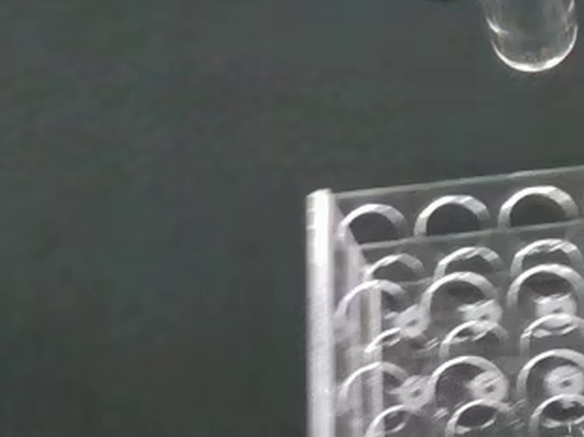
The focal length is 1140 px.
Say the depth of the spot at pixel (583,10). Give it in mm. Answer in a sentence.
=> The depth of the spot at pixel (583,10) is 433mm.
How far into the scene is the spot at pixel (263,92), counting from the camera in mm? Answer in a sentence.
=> The spot at pixel (263,92) is at a depth of 452mm.
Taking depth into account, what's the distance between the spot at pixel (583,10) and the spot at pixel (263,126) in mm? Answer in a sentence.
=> As the crow flies, the spot at pixel (583,10) to the spot at pixel (263,126) is 130mm.
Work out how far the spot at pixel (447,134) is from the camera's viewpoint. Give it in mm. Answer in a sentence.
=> The picture puts the spot at pixel (447,134) at a depth of 423mm.
